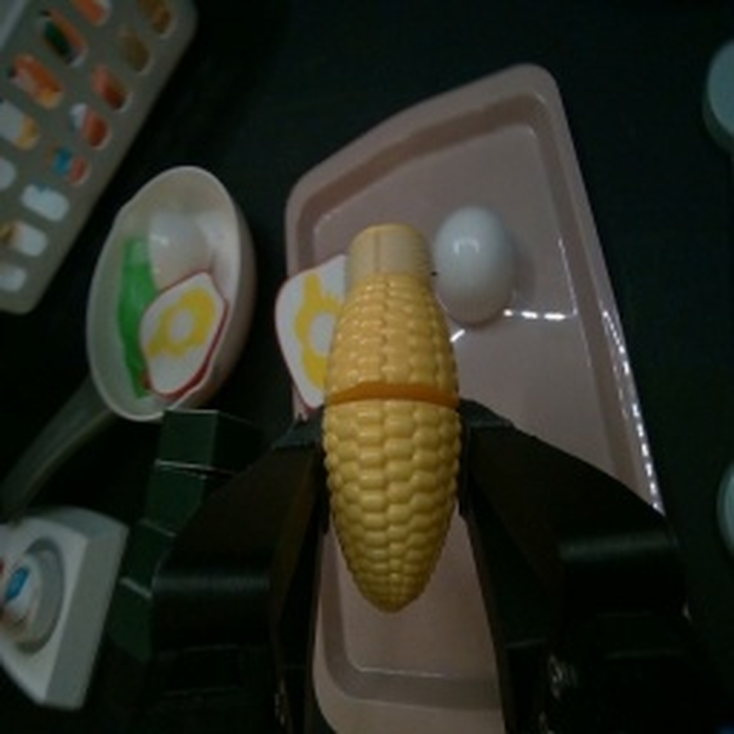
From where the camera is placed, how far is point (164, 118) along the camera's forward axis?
1.161ft

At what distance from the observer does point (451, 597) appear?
0.643 ft

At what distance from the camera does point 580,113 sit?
216 millimetres

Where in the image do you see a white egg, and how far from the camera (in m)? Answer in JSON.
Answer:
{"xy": [474, 253], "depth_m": 0.194}

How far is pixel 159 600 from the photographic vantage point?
71 mm

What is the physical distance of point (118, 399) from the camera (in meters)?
0.265

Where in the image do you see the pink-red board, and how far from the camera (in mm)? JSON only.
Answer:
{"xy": [574, 316], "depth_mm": 196}

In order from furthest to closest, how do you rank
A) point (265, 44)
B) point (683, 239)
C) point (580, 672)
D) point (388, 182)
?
1. point (265, 44)
2. point (388, 182)
3. point (683, 239)
4. point (580, 672)

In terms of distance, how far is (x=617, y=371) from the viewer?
0.177m

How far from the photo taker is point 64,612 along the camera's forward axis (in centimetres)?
25.2

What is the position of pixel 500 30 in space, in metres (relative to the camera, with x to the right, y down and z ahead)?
(0.073, -0.139, 0.244)

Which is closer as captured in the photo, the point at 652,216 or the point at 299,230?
the point at 652,216

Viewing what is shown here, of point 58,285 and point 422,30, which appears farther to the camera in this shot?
point 58,285

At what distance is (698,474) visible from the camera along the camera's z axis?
0.167m

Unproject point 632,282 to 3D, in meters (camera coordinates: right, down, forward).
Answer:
(0.113, -0.027, 0.190)

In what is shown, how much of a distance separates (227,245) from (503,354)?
171 mm

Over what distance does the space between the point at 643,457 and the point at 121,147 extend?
0.376m

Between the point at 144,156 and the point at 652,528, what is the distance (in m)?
0.387

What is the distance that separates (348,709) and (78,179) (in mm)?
331
